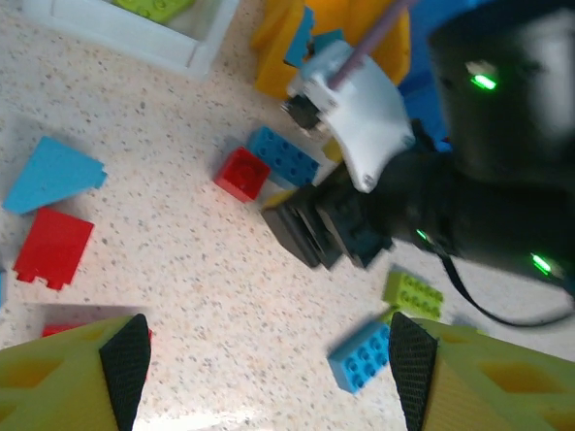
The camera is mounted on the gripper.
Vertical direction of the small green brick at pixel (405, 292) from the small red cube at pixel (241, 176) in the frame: down
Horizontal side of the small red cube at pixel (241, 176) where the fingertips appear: right
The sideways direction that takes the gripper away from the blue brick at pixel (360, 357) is left.
